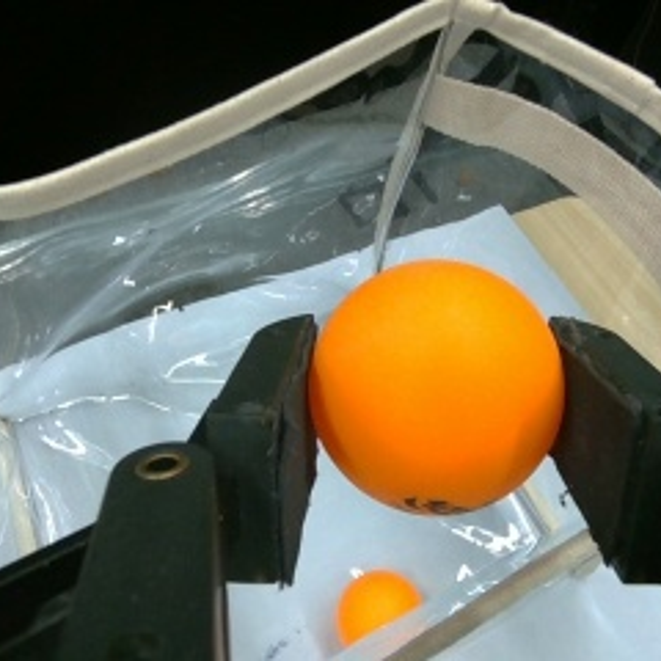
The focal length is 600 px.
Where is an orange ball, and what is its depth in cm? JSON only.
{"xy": [381, 596], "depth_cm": 26.5}
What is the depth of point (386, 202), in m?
0.305
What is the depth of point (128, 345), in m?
0.349
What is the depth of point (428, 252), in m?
0.423
